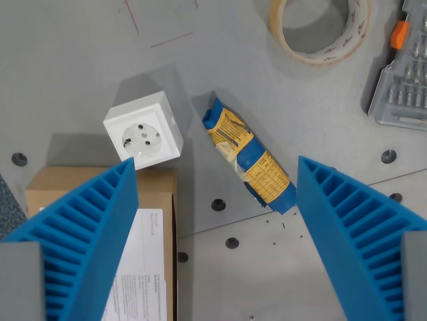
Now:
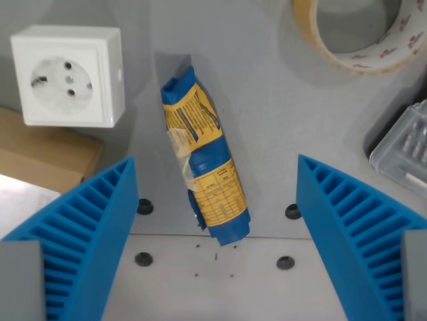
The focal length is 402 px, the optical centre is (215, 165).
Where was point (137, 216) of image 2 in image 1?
[216, 213]
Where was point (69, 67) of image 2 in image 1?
[142, 127]
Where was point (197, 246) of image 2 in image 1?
[267, 222]
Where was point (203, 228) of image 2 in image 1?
[264, 206]
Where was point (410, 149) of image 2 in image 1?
[395, 99]
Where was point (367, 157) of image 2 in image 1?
[367, 114]
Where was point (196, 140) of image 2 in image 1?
[237, 146]
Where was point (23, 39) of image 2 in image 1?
[110, 120]
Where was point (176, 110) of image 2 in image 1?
[216, 131]
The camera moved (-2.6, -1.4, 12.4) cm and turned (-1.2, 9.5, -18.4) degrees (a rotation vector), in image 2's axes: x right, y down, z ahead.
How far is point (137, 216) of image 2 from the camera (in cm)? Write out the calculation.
In image 1: (216, 213)
Lens distortion: small
With the camera's turn undone = (216, 213) rotated by (1.2, -9.5, 18.4) degrees = (136, 192)
Parallax in y = 192 - 216 = -24 px
Pixels from centre = 192 - 165 = 27 px
Depth = (focal length * move down - pixels from centre * move ahead) / parallax = (402 * (-1.4) - 27 * 12.4) / (-24) = (-562.8 - 334.8) / (-24) = -897.6 / (-24) = 37.4 cm
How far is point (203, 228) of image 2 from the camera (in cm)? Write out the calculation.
In image 1: (264, 206)
Lens distortion: small
With the camera's turn undone = (264, 206) rotated by (1.2, -9.5, 18.4) degrees = (184, 200)
Parallax in y = 200 - 228 = -28 px
Pixels from centre = 200 - 165 = 35 px
Depth = (focal length * move down - pixels from centre * move ahead) / parallax = (402 * (-1.4) - 35 * 12.4) / (-28) = (-562.8 - 434) / (-28) = -996.8 / (-28) = 35.6 cm
